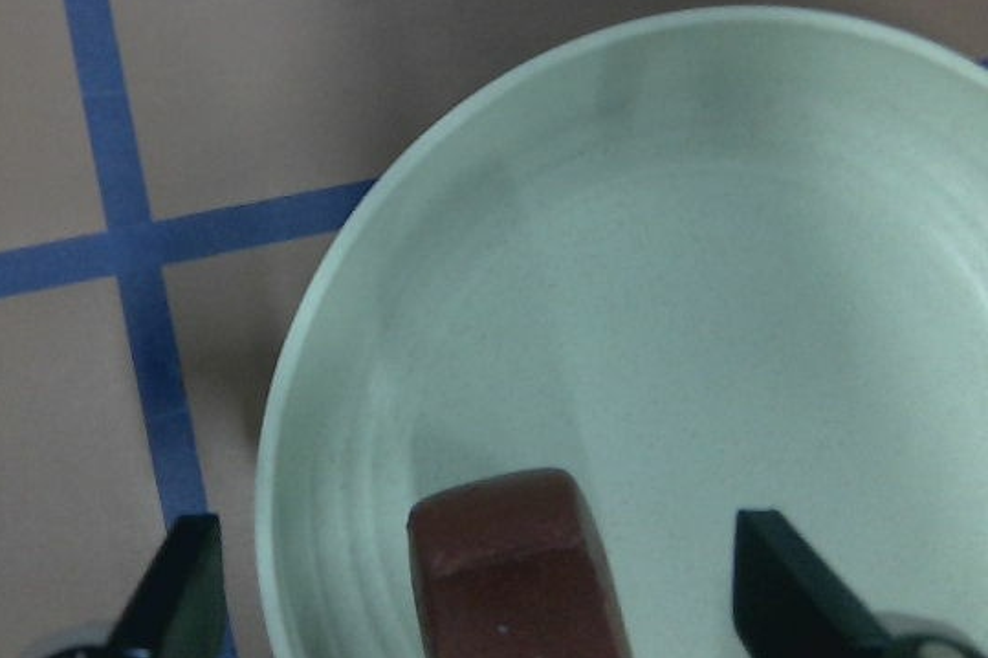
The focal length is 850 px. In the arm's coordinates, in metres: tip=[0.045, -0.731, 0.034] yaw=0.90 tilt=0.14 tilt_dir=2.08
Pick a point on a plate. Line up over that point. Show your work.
Plate: at (677, 270)
Going straight down, the gripper lands at: (471, 532)
Gap right in the image: about 0.050 m
Gap up in the image: about 0.048 m
Image right, in the arm's axes = (cos(yaw), sin(yaw)) = (cos(0.90), sin(0.90)) = (0.622, 0.783)
Image up, in the arm's axes = (-sin(yaw), cos(yaw)) = (-0.783, 0.622)
Move = gap right * image right + gap up * image up = 0.050 * (0.622, 0.783) + 0.048 * (-0.783, 0.622) = (-0.006, 0.069) m
Target = tip + move = (0.045, -0.731) + (-0.006, 0.069) = (0.039, -0.662) m
Length of the move = sqrt((-0.006)^2 + 0.069^2) = 0.069 m
Already lined up (within 0.02 m)? 0.069 >= 0.02, so no
